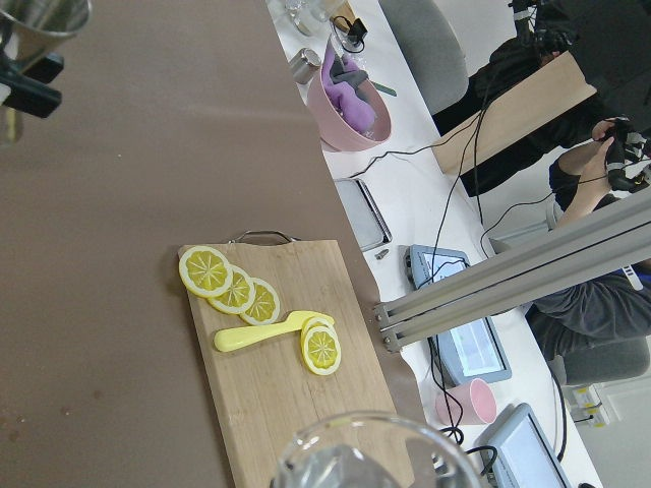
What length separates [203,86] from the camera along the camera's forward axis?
0.65m

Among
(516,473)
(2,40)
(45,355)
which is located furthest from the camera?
(516,473)

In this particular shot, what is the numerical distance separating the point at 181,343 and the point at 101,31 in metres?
0.39

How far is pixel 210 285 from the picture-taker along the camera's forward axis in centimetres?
48.9

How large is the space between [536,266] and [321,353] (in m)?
0.26

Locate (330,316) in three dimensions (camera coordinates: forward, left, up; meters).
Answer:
(0.591, -0.004, -0.093)

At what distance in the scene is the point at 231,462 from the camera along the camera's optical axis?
0.45 m

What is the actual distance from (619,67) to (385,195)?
0.56 meters

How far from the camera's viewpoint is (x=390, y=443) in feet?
0.81

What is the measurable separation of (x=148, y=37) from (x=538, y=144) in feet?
4.01

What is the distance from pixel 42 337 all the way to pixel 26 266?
64mm

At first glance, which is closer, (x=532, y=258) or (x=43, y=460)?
(x=43, y=460)

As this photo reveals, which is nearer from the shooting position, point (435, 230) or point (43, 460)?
point (43, 460)

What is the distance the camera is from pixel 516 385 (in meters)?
1.06

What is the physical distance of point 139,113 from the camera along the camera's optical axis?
55.7 centimetres

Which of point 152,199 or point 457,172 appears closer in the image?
point 152,199

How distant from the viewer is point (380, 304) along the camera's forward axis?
0.67 m

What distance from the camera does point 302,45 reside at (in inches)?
42.03

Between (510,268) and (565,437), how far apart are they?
2.515 feet

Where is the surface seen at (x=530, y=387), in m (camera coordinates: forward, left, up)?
(1.098, -0.476, -0.340)

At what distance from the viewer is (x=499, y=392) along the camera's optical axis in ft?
3.29

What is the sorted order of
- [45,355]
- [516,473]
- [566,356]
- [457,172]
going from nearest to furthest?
[45,355] < [516,473] < [457,172] < [566,356]

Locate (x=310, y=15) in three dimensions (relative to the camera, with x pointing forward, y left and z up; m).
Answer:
(1.049, 0.036, 0.506)
